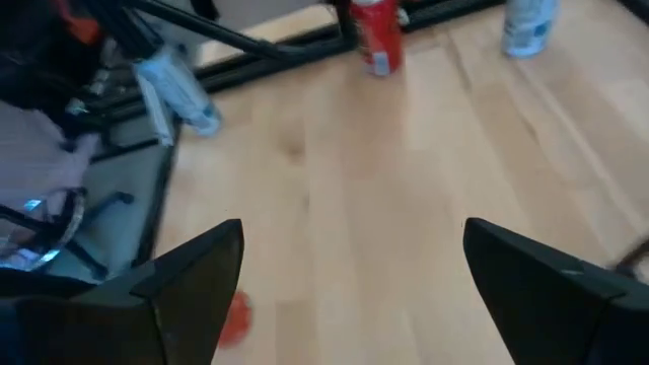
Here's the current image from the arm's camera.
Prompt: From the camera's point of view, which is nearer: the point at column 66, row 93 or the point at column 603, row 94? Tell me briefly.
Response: Going with the point at column 603, row 94.

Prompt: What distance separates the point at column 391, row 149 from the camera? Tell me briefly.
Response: Estimated at 43.6cm.

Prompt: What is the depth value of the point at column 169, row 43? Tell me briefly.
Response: Around 46.8cm.

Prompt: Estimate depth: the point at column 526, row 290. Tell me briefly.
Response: Looks like 7.9cm.

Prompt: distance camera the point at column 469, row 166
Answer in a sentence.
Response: Its depth is about 38.9cm.

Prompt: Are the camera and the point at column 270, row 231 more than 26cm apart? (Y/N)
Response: Y

